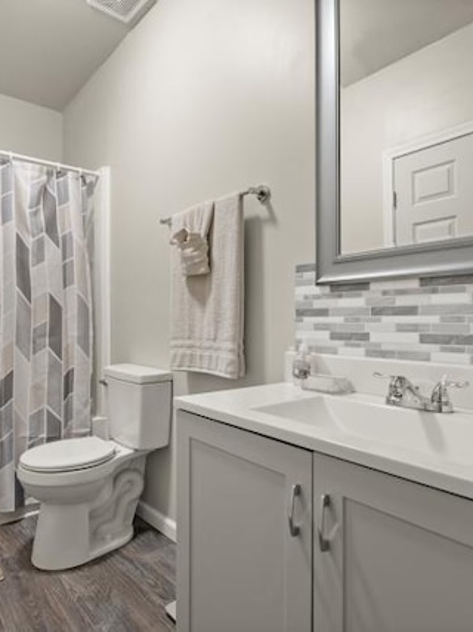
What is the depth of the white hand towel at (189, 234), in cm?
166.1
